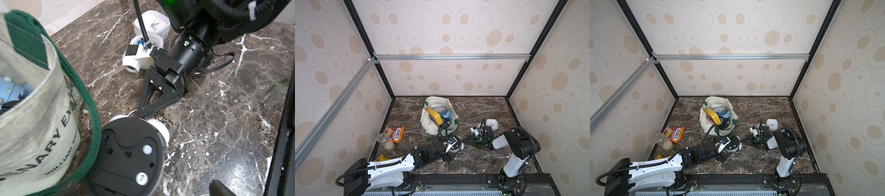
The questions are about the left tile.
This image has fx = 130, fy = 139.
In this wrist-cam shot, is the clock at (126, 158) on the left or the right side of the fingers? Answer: left
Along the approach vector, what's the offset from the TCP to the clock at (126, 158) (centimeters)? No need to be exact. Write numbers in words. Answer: five centimetres
